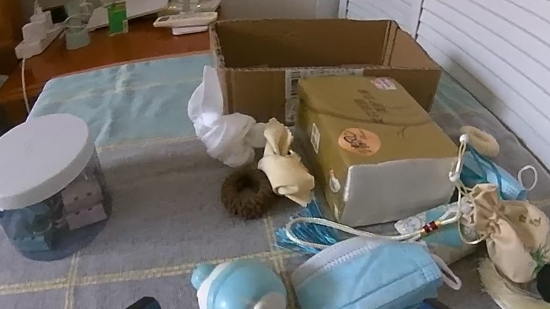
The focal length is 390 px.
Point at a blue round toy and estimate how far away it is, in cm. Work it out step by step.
Position in the image: (240, 295)
Endpoints: (199, 307), (286, 299)
Apparent span = √((286 - 199)² + (307 - 299)²) = 87 px
True span ≈ 4.6 cm
Depth = focal length × true span / apparent span = 390 × 4.6 / 87 = 20.6 cm
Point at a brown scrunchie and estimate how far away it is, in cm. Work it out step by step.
Position in the image: (249, 196)
Endpoints: (224, 206), (269, 182)
Apparent span = √((269 - 224)² + (206 - 182)²) = 51 px
True span ≈ 3.8 cm
Depth = focal length × true span / apparent span = 390 × 3.8 / 51 = 29.1 cm
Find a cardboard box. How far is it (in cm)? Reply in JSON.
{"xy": [380, 161], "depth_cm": 24.9}
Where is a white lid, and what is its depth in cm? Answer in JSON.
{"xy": [39, 156], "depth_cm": 22.8}
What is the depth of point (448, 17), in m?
0.499
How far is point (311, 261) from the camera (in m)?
0.237
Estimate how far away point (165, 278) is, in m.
0.247
